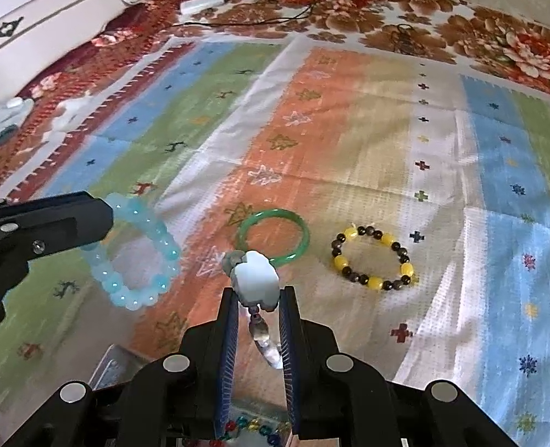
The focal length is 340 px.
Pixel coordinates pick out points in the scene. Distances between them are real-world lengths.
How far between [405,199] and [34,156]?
0.611 meters

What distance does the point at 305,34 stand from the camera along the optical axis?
2.330ft

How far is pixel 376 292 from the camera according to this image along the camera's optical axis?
29.9cm

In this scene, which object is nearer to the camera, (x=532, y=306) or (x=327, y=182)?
(x=532, y=306)

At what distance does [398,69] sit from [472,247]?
1.380ft

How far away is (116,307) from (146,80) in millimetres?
520

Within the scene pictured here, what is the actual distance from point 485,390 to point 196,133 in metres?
0.481

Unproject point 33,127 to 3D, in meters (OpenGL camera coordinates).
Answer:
(-0.515, 0.204, -0.565)

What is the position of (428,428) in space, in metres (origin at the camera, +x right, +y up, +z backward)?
(0.034, -0.045, -0.059)

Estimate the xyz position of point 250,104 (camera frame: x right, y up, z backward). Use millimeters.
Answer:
(-39, 192, -524)

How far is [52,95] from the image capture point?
0.637m

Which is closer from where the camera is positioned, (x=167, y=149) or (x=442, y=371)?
(x=442, y=371)

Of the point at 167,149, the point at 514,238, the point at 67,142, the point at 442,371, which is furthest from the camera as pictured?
the point at 67,142

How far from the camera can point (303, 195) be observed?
1.270 ft

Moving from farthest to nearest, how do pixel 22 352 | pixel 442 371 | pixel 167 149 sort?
1. pixel 167 149
2. pixel 22 352
3. pixel 442 371

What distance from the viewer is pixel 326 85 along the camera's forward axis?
54.6 cm

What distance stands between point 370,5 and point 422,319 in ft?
2.820

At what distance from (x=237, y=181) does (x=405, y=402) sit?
362 mm

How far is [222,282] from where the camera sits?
0.318m

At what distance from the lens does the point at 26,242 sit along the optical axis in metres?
0.092

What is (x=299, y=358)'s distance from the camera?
0.267ft

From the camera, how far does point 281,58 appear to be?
2.055 ft

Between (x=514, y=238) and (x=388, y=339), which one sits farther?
(x=514, y=238)
